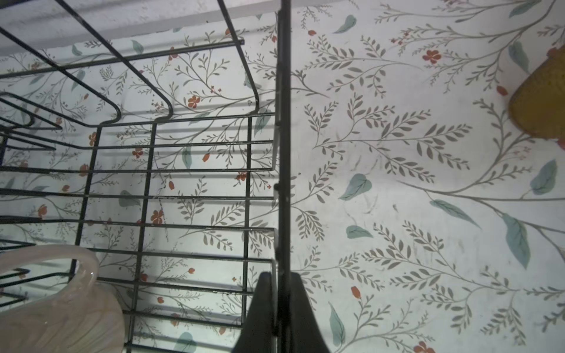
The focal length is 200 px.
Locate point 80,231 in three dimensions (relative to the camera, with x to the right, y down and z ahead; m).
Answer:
(-0.243, 0.068, 0.238)

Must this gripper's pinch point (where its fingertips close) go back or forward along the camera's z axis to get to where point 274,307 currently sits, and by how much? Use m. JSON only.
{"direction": "back", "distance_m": 0.017}

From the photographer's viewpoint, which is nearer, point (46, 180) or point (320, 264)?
point (320, 264)

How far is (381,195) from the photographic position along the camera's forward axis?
184mm

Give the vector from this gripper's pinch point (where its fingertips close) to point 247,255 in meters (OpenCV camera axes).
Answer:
(-0.032, 0.028, 0.103)

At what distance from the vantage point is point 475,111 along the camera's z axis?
0.181 meters

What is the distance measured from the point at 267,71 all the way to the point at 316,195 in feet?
0.465

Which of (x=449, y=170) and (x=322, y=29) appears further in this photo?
(x=322, y=29)

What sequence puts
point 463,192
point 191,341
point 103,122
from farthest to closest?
point 103,122
point 191,341
point 463,192

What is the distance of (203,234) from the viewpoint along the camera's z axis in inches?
8.26

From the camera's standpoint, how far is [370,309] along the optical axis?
0.562ft

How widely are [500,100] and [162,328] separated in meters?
0.384

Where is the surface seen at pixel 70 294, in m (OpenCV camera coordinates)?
(-0.174, 0.095, 0.163)

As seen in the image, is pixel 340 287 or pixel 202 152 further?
pixel 202 152

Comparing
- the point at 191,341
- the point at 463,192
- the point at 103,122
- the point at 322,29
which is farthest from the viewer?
the point at 103,122

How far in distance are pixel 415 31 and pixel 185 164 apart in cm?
28.0

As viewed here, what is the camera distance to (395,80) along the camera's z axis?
0.198 m

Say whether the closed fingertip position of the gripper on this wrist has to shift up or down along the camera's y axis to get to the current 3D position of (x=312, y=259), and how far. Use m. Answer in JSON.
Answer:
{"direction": "down", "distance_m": 0.027}

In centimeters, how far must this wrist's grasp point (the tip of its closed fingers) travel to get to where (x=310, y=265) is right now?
10.1

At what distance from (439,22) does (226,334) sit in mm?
359

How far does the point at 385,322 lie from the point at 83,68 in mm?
467

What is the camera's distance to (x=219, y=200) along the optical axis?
0.697ft

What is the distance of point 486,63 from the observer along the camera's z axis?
7.30 inches

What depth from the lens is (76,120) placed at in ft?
0.852

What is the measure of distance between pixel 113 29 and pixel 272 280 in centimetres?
39.1

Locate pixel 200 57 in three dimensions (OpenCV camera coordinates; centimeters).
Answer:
(-10.1, -13.4, 24.7)

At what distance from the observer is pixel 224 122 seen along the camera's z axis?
0.742 feet
